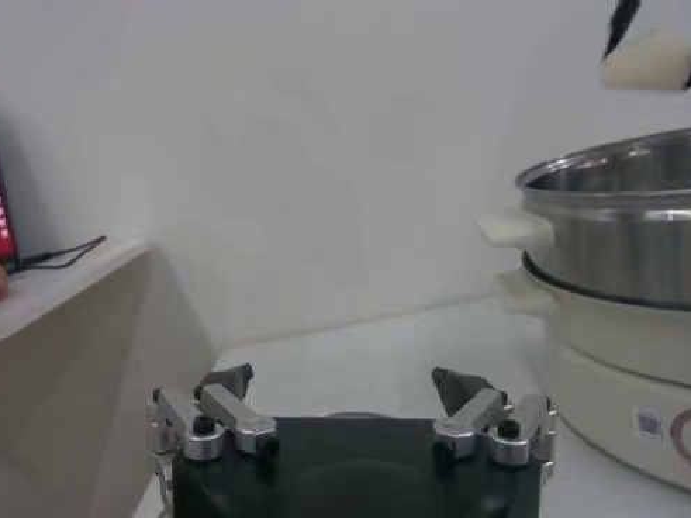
Tell me which of the spot at pixel x=263, y=437 and the spot at pixel x=189, y=224 sits nearer to the lens.
spot at pixel x=263, y=437
Quick one: depth of the spot at pixel x=590, y=473? Use centimeters. Just the number.
37.3
the spot at pixel x=310, y=406 further than 40 centimeters from cam
Return a boolean.
true
Quick one: depth of the spot at pixel x=2, y=247? Use centimeters. Just the number.
64.0
I want to know how far the spot at pixel x=263, y=437 is from the spot at pixel x=590, y=473. Use centimeters. Just the number.
34.1
What distance separates the spot at pixel x=28, y=209 from the camera? Use centimeters. Just the number.
69.4
What's the z-distance of the spot at pixel x=137, y=54 from the camera? Use centimeters. Just the number.
63.6
